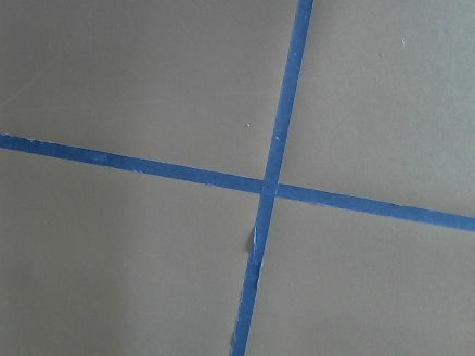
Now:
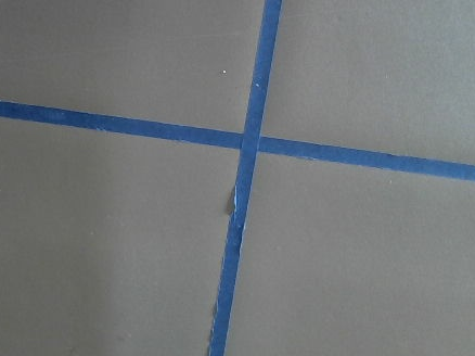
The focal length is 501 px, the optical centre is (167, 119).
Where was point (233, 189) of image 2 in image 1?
[253, 229]
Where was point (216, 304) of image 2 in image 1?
[234, 334]
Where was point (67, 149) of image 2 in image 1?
[107, 187]
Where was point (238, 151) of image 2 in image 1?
[258, 195]
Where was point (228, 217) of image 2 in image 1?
[247, 255]
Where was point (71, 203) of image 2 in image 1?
[107, 236]
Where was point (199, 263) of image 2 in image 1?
[219, 295]
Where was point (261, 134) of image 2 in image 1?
[279, 181]
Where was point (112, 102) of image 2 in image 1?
[149, 148]
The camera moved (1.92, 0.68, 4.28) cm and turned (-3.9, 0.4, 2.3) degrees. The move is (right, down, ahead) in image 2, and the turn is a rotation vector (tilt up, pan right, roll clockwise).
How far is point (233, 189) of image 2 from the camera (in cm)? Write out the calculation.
In image 1: (253, 229)
Lens distortion: small
Corrected for the turn = (253, 229) rotated by (3.9, -0.4, -2.3) degrees = (252, 190)
Parallax in x = 252 - 233 = 19 px
Pixels from centre = 252 - 167 = 85 px
Depth = (focal length * move right - pixels from centre * move ahead) / parallax = (501 * 1.92 - 85 * 4.28) / 19 = (961.92 - 363.8) / 19 = 598.12 / 19 = 31.5 cm
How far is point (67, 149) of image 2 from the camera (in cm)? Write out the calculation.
In image 1: (107, 187)
Lens distortion: small
Corrected for the turn = (107, 187) rotated by (3.9, -0.4, -2.3) degrees = (106, 155)
Parallax in x = 106 - 67 = 39 px
Pixels from centre = 106 - 167 = -61 px
Depth = (focal length * move right - pixels from centre * move ahead) / parallax = (501 * 1.92 - (-61) * 4.28) / 39 = (961.92 - (-261.08)) / 39 = 1223 / 39 = 31.4 cm
